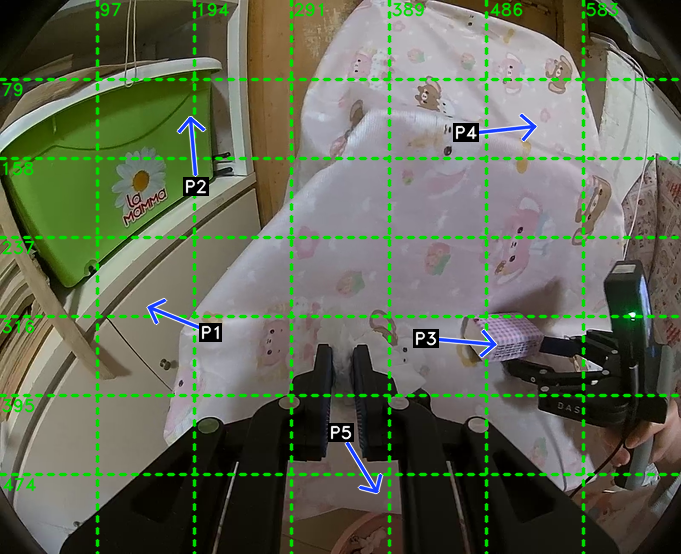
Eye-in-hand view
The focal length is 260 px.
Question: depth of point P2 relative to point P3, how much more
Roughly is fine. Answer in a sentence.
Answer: The depth gap between point P3 and the farther point P2 is 0.15 m.

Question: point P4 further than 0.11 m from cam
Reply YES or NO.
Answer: YES.

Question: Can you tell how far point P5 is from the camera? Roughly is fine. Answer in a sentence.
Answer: In this image, the depth of point P5 is roughly 0.14 m.

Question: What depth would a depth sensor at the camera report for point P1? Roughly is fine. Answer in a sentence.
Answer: The camera depth at point P1 is 0.35 m.

